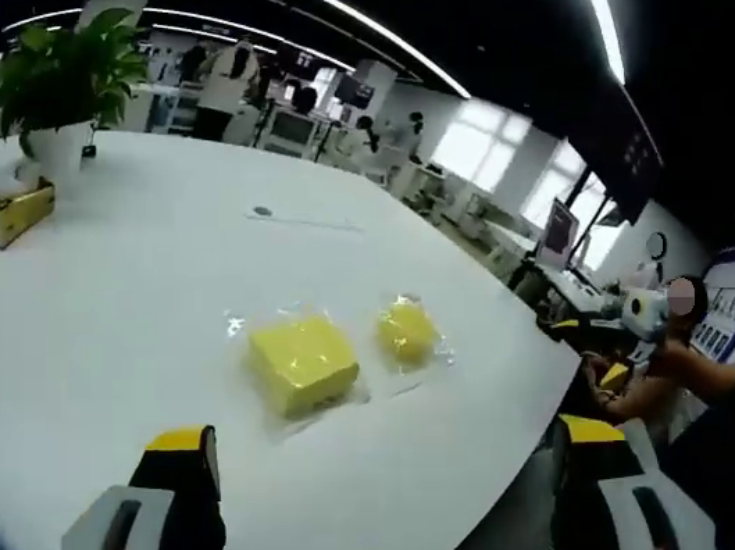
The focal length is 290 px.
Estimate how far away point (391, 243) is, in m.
0.702
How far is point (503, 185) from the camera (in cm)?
464.0
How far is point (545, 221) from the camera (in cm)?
425.1
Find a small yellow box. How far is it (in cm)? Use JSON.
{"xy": [303, 360], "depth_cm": 24.2}
